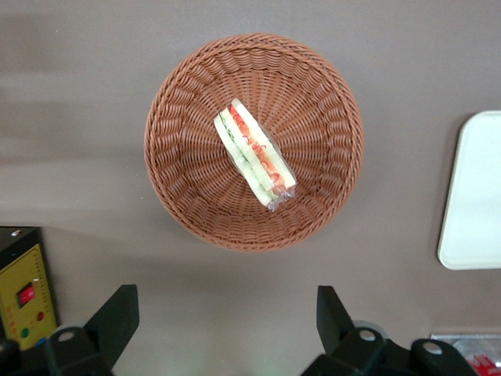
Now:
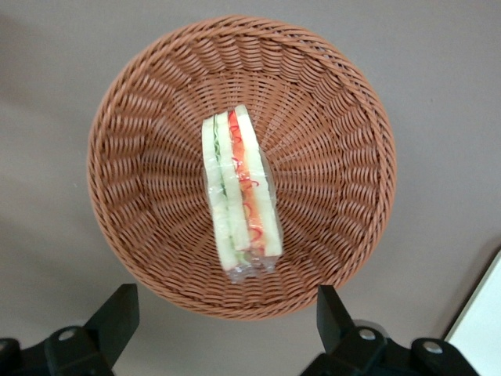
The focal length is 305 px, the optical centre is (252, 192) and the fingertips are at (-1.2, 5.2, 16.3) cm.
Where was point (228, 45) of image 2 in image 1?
[212, 63]
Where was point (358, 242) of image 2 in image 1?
[349, 161]
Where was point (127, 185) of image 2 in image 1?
[179, 183]
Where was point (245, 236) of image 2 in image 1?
[269, 180]
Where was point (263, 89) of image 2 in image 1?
[245, 82]
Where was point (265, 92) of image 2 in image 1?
[247, 83]
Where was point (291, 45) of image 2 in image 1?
[253, 47]
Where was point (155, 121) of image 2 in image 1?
[180, 132]
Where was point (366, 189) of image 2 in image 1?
[342, 123]
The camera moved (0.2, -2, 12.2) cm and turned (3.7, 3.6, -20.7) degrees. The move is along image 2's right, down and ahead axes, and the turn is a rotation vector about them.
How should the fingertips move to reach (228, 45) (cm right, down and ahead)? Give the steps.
Match in image 1: (212, 63)
Lens distortion: small
Without the rotation = (212, 63) rotated by (-3.7, -3.6, 20.7) degrees = (238, 76)
Shift in y = 76 − 45 = 31 px
Pixels from centre = 76 − 192 = -116 px
Depth = (focal length × move down − pixels from centre × move ahead) / shift = (305 × (-2) − (-116) × 12.2) / 31 = (-610 − (-1415.2)) / 31 = 805.2 / 31 = 26.0 cm
Right of the camera = (x − centre x) × depth / focal length = (228 − 252) × 26.0 / 305 = -2.0 cm
Down from the camera = (y − centre y) × depth / focal length = (45 − 192) × 26.0 / 305 = -12.5 cm
Offset = (right, down, depth) − fingertips = (-2.0, -12.5, 26.0) − (-1.2, 5.2, 16.3) = (-0.8, -17.7, 9.7) cm
Between the fingers? no
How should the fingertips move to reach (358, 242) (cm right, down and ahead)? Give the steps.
Match in image 1: (349, 161)
Lens distortion: small
Without the rotation = (349, 161) rotated by (-3.7, -3.6, 20.7) degrees = (330, 213)
Shift in y = 213 − 242 = -29 px
Pixels from centre = 213 − 192 = 21 px
Depth = (focal length × move down − pixels from centre × move ahead) / shift = (305 × (-2) − 21 × 12.2) / (-29) = (-610 − 256.2) / (-29) = -866.2 / (-29) = 29.9 cm
Right of the camera = (x − centre x) × depth / focal length = (358 − 252) × 29.9 / 305 = 10.4 cm
Down from the camera = (y − centre y) × depth / focal length = (242 − 192) × 29.9 / 305 = 4.9 cm
Offset = (right, down, depth) − fingertips = (10.4, 4.9, 29.9) − (-1.2, 5.2, 16.3) = (11.6, -0.3, 13.6) cm
Between the fingers? no
